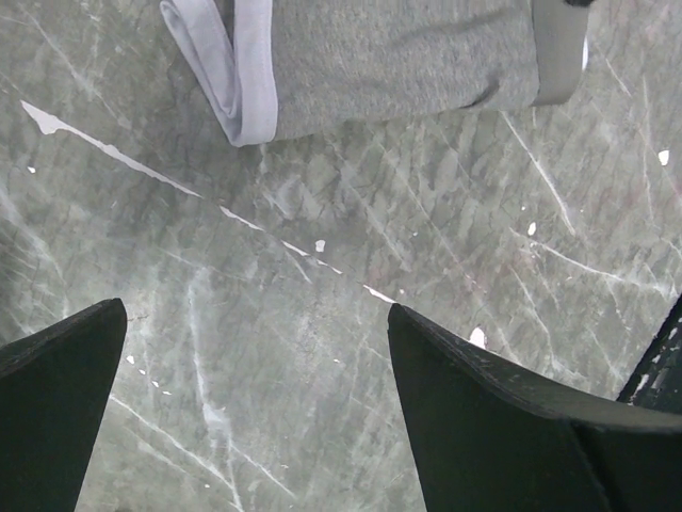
Which way in the image should the white-trimmed hem seen at (232, 69) be dragged so it ends up nearer the grey elastic waistband seen at (558, 85), left or right?
1. right
2. left

1

Of the grey elastic waistband seen at (558, 85) or the white-trimmed hem seen at (232, 69), which would a right-moving sweep hit last?
1. the white-trimmed hem
2. the grey elastic waistband

2

